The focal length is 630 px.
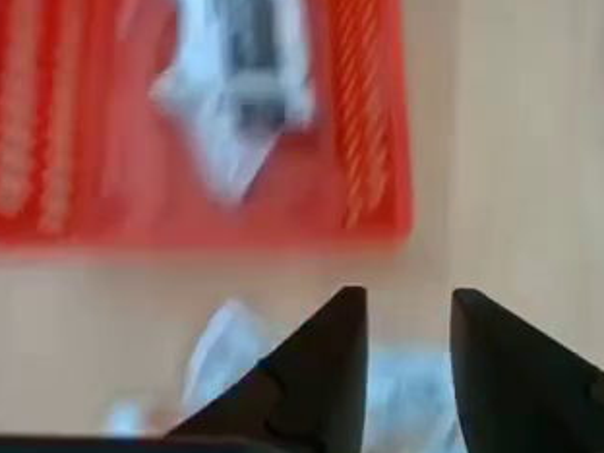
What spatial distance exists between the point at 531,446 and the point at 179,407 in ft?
0.485

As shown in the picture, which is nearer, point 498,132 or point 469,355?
point 469,355

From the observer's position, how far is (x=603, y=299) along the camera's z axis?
215 millimetres

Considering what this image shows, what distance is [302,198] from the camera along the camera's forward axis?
0.221 meters

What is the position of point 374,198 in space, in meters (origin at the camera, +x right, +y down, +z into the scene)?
(0.022, -0.009, 0.190)

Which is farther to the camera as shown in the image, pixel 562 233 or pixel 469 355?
pixel 562 233

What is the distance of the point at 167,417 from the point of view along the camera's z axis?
0.655ft

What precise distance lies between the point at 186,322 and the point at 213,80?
0.083 metres

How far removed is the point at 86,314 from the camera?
208 millimetres

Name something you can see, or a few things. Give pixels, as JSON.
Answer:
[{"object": "red mesh basket", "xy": [22, 107]}]

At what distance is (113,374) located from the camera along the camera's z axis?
0.203 meters

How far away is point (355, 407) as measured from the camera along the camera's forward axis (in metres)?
0.088

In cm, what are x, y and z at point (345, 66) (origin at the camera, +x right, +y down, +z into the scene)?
(1.6, -5.6, 21.8)

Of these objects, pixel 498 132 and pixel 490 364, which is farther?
pixel 498 132

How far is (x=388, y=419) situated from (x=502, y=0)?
170mm

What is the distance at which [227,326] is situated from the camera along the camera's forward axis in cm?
20.5

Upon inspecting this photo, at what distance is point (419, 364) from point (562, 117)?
110 mm

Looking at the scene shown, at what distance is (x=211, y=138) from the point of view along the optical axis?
219 mm
